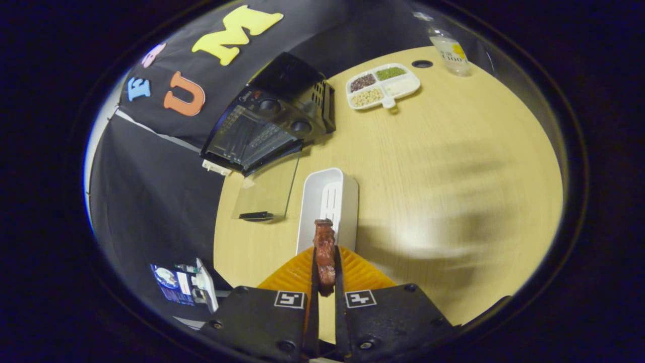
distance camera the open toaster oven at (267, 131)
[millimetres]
The open toaster oven at (267, 131) sits about 456mm away.

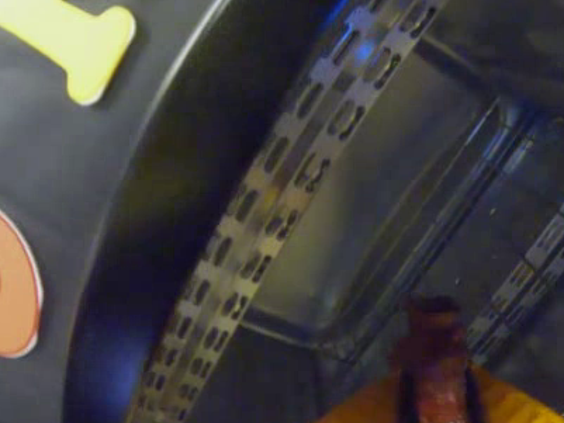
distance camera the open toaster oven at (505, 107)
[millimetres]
The open toaster oven at (505, 107) sits about 251mm away.

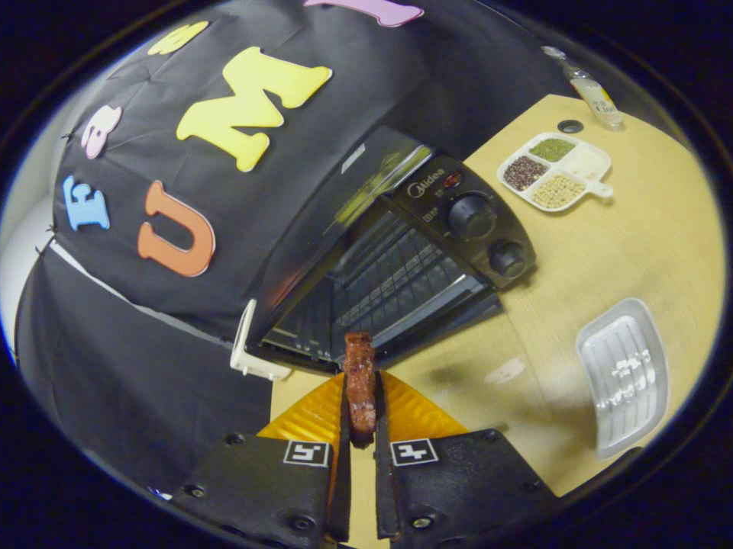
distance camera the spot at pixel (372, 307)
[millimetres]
The spot at pixel (372, 307) sits about 373mm away.

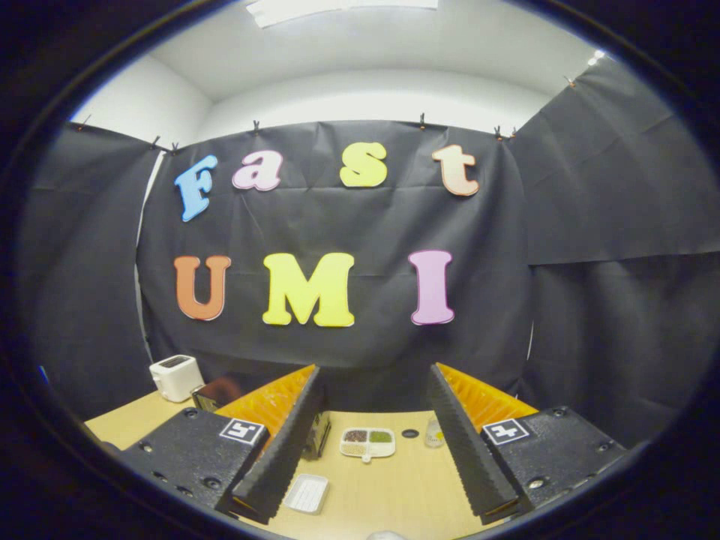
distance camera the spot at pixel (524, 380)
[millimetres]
The spot at pixel (524, 380) sits about 751mm away.

